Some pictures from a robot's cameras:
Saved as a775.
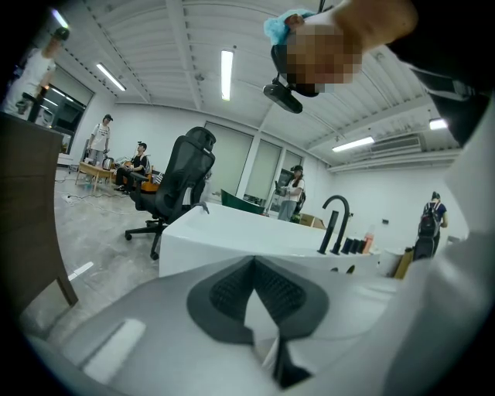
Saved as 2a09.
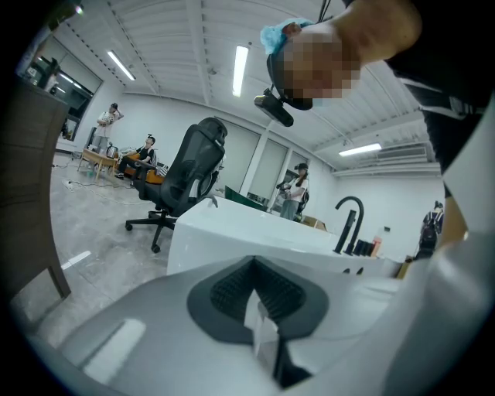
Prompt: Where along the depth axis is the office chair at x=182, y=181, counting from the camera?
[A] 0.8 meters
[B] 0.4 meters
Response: A

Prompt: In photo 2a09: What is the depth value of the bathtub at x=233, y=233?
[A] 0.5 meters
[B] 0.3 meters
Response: B

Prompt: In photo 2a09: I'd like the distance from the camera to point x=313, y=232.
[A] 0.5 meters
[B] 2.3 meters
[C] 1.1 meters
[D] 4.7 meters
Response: C

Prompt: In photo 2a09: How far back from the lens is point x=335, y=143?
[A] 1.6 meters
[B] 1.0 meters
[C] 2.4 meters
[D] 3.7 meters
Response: C

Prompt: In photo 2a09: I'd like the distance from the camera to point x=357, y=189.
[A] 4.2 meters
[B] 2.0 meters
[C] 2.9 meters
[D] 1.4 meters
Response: C

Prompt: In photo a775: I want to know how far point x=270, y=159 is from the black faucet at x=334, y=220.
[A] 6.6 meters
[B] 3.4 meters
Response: B

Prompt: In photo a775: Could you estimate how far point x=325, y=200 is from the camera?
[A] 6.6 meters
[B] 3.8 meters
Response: B

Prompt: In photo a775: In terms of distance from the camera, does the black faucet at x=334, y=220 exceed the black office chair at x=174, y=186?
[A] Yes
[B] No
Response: B

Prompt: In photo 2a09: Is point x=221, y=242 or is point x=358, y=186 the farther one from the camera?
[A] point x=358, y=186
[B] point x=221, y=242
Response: A

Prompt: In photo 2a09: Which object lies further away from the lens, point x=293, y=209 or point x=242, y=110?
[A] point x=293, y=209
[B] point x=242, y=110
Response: B

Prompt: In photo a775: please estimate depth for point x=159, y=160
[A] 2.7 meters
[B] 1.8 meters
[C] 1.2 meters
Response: A

